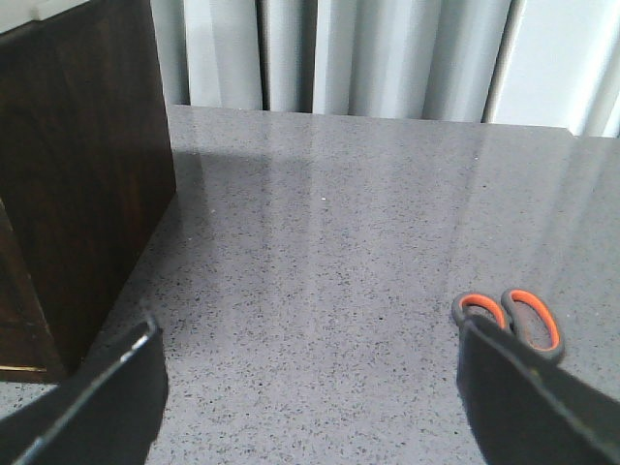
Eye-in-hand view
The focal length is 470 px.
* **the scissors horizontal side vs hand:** right
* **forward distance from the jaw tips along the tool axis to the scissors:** 21.7 centimetres
